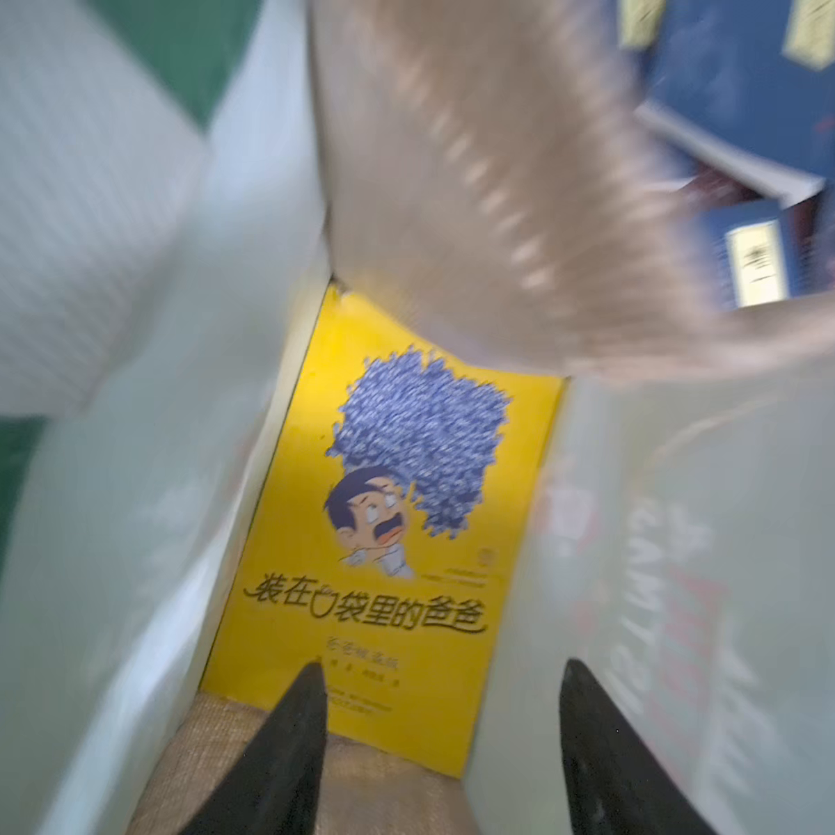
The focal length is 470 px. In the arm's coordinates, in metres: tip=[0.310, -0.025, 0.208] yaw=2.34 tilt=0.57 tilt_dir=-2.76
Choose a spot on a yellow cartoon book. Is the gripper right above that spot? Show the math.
Yellow cartoon book: at (390, 520)
Going straight down, the gripper lands at: (371, 530)
Offset right in the picture ≈ 0.009 m
Offset up in the picture ≈ 0.005 m
Picture right, in the arm's axes = (cos(yaw), sin(yaw)) = (cos(2.34), sin(2.34)) = (-0.696, 0.718)
Picture up, in the arm's axes = (-sin(yaw), cos(yaw)) = (-0.718, -0.696)
Move = offset right × picture right + offset up × picture up = 0.009 × (-0.696, 0.718) + 0.005 × (-0.718, -0.696) = (-0.010, 0.003) m
Goal = tip + move = (0.310, -0.025) + (-0.010, 0.003) = (0.300, -0.022) m
Distance to move = √((-0.010)² + 0.003²) = 0.010 m
Lined up (within 0.02 m)? 0.010 < 0.02, so yes
